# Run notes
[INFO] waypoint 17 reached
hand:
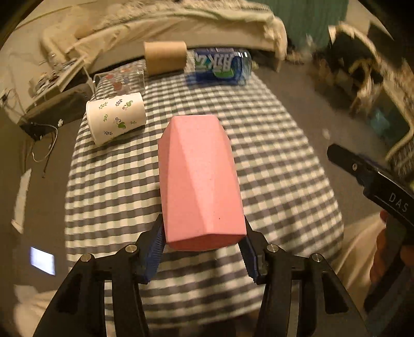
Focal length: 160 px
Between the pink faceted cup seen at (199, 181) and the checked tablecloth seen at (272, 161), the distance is 5.7 in.
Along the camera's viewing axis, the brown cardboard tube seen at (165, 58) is 9.8 in out.
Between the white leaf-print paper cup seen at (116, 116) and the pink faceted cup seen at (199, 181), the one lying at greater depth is the white leaf-print paper cup.
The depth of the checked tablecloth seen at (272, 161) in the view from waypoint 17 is 7.8 in.
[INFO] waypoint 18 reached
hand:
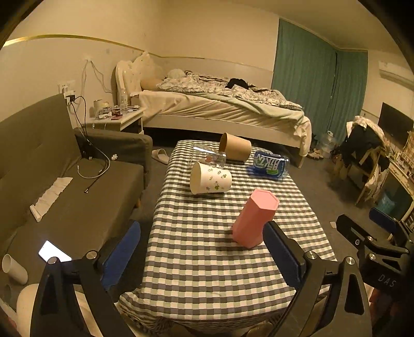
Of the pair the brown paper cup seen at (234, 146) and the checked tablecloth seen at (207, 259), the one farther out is the brown paper cup.
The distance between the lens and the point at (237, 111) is 54.4 in.
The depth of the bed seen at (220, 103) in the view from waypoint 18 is 53.6 in.
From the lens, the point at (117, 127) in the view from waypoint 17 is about 7.4 in away.
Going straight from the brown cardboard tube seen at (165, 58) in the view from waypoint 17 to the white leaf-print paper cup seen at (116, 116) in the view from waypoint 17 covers 7.1 in.
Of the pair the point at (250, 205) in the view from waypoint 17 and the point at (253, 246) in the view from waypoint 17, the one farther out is the point at (250, 205) in the view from waypoint 17.
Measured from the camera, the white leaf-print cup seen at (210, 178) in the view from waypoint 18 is 13.1 in away.
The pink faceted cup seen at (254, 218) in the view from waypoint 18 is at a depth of 9.1 in.
